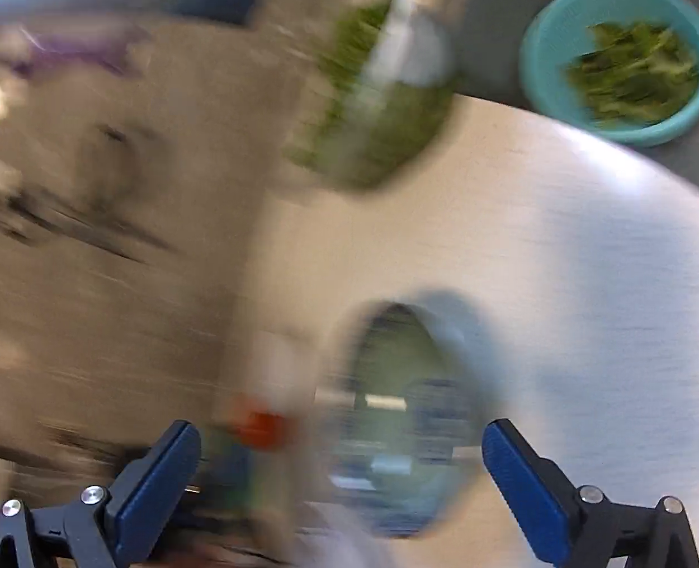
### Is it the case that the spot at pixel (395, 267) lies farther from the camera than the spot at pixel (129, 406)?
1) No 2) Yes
1

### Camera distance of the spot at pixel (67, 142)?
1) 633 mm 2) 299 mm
2

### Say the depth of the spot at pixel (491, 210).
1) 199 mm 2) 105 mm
1

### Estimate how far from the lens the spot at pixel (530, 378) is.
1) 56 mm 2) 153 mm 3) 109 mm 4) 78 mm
2

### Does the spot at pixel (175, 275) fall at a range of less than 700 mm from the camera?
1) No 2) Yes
2

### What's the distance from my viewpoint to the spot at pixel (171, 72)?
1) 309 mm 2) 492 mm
1

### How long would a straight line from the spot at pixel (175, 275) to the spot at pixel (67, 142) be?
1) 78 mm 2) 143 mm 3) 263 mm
3

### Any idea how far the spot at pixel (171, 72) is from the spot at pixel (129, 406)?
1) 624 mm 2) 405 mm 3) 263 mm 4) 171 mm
1

